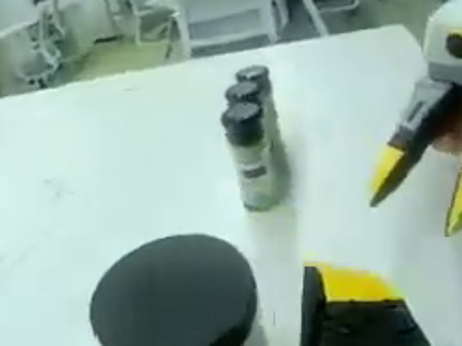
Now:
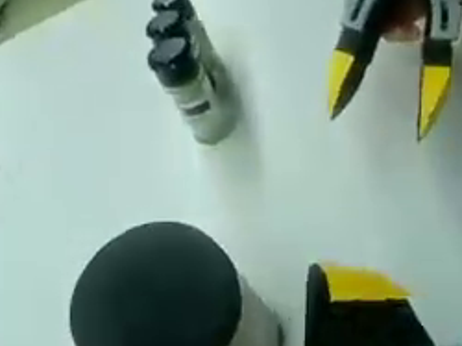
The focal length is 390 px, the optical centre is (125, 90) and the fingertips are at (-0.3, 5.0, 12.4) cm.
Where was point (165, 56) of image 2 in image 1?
[238, 116]
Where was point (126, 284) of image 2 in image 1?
[154, 277]
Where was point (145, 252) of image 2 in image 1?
[179, 254]
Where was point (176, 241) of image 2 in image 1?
[211, 250]
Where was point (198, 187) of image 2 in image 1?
[233, 243]
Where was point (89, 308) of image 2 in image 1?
[113, 292]
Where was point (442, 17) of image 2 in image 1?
out of view
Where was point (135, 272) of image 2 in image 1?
[166, 270]
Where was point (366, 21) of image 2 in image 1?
[420, 124]
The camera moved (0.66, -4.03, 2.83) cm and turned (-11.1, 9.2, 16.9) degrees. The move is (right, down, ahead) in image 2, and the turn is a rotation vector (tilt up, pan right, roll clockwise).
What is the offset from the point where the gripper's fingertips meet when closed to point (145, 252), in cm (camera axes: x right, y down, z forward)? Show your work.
Match in image 1: (179, 254)
Lens distortion: noticeable, but triangulation still works here
Without the rotation = (179, 254) rotated by (11.1, -9.2, -16.9) degrees = (147, 158)
Shift in y = 158 − 252 = -94 px
Pixels from centre = 158 − 90 = 68 px
Depth = (focal length × move down − pixels from centre × move ahead) ÷ shift = (390 × (-4.03) − 68 × 2.83) ÷ (-94) = (-1571.7 − 192.44) ÷ (-94) = -1764.14 ÷ (-94) = 18.8 cm
Right of the camera ≈ 1.0 cm
Down from the camera ≈ 8.2 cm
Offset = (right, down, depth) − fingertips = (1.0, 8.2, 18.8) − (-0.3, 5.0, 12.4) = (1.3, 3.2, 6.4) cm
Between the fingers? no
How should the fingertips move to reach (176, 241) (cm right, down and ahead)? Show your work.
Match in image 1: (211, 250)
Lens distortion: noticeable, but triangulation still works here
Without the rotation = (211, 250) rotated by (11.1, -9.2, -16.9) degrees = (174, 145)
Shift in y = 145 − 241 = -96 px
Pixels from centre = 145 − 90 = 55 px
Depth = (focal length × move down − pixels from centre × move ahead) ÷ shift = (390 × (-4.03) − 55 × 2.83) ÷ (-96) = (-1571.7 − 155.65) ÷ (-96) = -1727.35 ÷ (-96) = 18.0 cm
Right of the camera ≈ 2.5 cm
Down from the camera ≈ 7.4 cm
Offset = (right, down, depth) − fingertips = (2.5, 7.4, 18.0) − (-0.3, 5.0, 12.4) = (2.8, 2.4, 5.6) cm
Between the fingers? no
